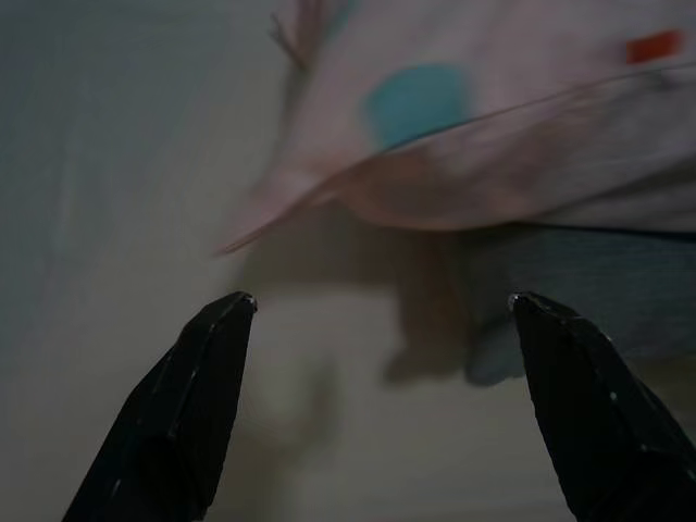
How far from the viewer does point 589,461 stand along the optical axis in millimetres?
76

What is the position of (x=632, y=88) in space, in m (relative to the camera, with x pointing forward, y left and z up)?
(0.170, -0.108, 0.066)

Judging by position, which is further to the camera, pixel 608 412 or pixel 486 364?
pixel 486 364

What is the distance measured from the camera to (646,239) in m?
0.241

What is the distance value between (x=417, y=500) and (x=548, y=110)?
0.889 ft

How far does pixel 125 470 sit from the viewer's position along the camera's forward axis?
61 millimetres

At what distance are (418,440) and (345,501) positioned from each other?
6.7 cm

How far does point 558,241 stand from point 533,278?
0.025m

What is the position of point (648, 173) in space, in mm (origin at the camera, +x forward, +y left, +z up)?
(198, -134, 39)

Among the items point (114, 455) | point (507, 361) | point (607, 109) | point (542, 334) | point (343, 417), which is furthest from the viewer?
point (343, 417)

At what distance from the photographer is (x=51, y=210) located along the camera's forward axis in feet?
1.507

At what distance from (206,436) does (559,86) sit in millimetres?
169

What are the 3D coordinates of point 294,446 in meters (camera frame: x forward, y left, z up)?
(0.332, 0.043, -0.140)

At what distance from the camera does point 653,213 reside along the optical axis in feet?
0.735

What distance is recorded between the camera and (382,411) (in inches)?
13.36

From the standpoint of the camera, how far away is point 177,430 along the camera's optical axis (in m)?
0.069

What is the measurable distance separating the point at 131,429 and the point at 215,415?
0.020 metres

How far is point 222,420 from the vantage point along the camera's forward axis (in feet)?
0.289

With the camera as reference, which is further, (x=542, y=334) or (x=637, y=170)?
(x=637, y=170)

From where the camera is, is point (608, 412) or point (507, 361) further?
point (507, 361)

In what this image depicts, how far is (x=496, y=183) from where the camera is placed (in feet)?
0.640

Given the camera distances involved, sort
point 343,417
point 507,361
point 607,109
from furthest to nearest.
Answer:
point 343,417 → point 507,361 → point 607,109

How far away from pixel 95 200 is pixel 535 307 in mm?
479
